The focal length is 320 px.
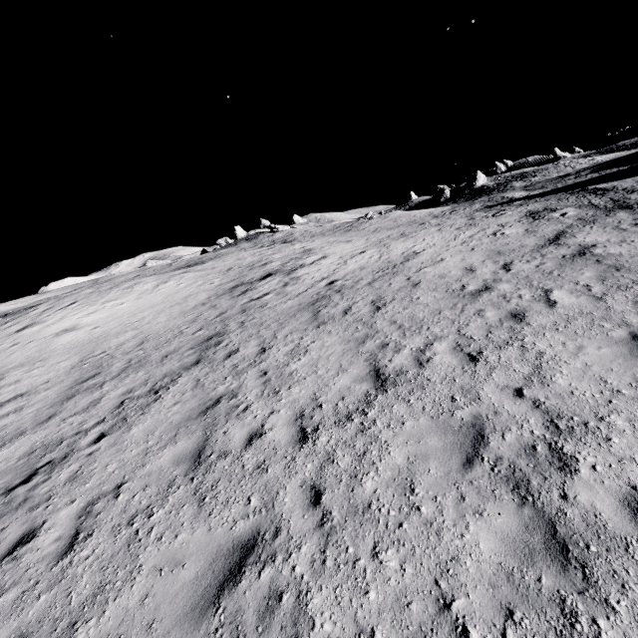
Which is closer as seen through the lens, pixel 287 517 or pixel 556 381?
pixel 287 517

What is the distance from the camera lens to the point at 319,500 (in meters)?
4.88

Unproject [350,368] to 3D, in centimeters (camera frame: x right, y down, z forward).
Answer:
(78, 123, 793)

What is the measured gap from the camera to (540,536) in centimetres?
382

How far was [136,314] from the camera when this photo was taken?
15477 mm

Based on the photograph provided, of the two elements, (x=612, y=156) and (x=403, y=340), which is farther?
(x=612, y=156)

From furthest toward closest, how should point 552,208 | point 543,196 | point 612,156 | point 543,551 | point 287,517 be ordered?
point 612,156
point 543,196
point 552,208
point 287,517
point 543,551

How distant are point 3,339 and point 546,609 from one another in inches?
821

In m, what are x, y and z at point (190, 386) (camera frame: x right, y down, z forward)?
(-3.56, 1.87, 8.88)

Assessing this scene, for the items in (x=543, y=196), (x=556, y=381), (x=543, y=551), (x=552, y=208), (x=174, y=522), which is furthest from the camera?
(x=543, y=196)

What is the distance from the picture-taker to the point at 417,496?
15.1 ft

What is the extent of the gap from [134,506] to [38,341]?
502 inches

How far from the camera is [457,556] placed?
383 cm

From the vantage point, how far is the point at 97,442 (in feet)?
24.7

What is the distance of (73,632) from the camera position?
4031 mm

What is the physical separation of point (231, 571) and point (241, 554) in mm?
218

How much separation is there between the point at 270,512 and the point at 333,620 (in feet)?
5.45

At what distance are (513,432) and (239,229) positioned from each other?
2924 inches

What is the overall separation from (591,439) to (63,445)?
10783 millimetres

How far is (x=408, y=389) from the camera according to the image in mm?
6734

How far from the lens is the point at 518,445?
196 inches

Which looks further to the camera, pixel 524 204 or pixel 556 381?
pixel 524 204

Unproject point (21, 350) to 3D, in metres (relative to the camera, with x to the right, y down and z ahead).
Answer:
(-12.72, 1.34, 13.64)
